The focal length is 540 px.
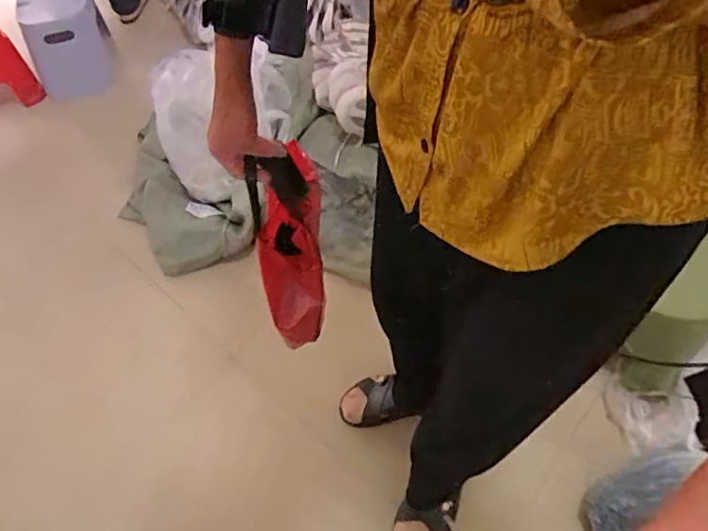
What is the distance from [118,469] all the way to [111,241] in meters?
0.908

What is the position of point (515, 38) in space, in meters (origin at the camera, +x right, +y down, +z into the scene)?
(0.094, -0.136, 0.327)

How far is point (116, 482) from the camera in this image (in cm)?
106.8

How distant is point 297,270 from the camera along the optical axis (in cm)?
71.9

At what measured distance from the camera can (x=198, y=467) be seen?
1.116 metres

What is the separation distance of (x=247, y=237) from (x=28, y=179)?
0.879 metres

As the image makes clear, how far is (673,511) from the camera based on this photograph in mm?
325

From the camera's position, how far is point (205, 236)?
123.5cm

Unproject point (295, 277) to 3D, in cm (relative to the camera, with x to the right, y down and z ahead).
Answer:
(-8.2, 1.5, 72.1)

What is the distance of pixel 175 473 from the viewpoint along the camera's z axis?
1.095 metres

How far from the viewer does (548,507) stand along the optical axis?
98.9 centimetres

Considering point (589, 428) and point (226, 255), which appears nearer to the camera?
point (589, 428)

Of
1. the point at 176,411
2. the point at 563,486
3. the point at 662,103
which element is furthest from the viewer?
the point at 176,411

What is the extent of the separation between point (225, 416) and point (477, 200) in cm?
89.3

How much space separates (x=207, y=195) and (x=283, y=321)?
626 mm

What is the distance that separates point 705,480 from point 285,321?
0.515m

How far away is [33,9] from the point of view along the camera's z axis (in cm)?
145.3

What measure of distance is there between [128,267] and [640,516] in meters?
1.556

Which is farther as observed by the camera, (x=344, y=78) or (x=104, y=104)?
(x=104, y=104)

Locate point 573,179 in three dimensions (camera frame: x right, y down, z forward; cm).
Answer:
(14.1, -5.7, 36.6)

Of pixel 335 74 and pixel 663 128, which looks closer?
pixel 663 128

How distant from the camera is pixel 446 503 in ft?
3.061

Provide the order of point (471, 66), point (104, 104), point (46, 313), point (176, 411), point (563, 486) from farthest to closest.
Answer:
point (104, 104) → point (46, 313) → point (176, 411) → point (563, 486) → point (471, 66)
